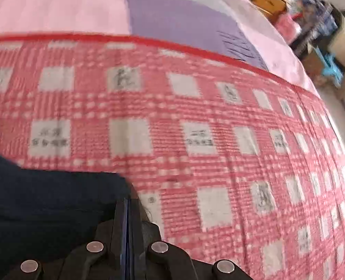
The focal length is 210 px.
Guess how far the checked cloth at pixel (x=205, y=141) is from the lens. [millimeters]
approx. 204mm
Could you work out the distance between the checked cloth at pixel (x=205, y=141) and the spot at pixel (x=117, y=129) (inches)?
approx. 3in
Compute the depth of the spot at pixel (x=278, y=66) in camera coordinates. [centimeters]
approx. 37cm
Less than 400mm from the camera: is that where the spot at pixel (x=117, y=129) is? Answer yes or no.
yes
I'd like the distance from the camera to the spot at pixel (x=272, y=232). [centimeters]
approx. 19cm
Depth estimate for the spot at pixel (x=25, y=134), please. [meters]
approx. 0.15m
